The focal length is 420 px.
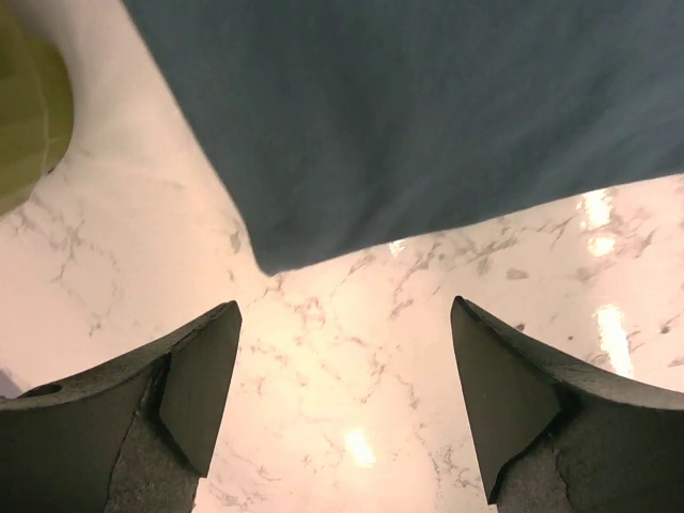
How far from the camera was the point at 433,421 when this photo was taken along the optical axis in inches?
10.46

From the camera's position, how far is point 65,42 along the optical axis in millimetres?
180

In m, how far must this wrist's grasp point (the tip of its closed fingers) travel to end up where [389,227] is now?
0.061

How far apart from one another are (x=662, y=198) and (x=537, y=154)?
0.061m

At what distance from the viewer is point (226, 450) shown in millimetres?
310

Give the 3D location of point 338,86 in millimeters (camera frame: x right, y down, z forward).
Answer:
(-4, -71, 172)

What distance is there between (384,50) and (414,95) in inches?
0.82

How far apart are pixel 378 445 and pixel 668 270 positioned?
0.652 ft

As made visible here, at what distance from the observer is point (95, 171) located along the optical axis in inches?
8.24

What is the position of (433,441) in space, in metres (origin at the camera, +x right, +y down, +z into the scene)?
(0.056, 0.121, 0.275)

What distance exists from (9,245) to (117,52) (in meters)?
0.139

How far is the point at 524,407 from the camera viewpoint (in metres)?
0.088

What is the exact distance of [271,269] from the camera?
0.209 metres

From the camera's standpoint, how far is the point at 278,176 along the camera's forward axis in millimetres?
194

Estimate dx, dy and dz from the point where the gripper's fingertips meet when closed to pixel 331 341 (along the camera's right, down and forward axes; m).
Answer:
(-0.008, 0.030, 0.095)

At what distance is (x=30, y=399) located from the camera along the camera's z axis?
6.7cm

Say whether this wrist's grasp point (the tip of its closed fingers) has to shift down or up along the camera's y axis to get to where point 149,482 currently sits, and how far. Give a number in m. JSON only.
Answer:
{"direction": "down", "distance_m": 0.026}

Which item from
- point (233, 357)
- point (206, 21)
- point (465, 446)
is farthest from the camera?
point (465, 446)

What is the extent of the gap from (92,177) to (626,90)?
0.245 meters

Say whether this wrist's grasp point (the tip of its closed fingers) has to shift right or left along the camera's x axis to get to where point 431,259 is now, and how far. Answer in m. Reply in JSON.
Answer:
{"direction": "right", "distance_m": 0.043}

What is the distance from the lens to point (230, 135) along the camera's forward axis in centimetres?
18.9

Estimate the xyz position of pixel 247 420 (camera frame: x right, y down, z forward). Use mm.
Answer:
(-70, 112, 289)

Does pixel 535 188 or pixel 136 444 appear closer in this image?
pixel 136 444

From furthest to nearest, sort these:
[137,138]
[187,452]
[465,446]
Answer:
[465,446] → [137,138] → [187,452]

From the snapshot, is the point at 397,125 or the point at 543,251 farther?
the point at 543,251

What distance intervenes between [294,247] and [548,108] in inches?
4.96

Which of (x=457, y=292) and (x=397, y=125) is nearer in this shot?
(x=397, y=125)
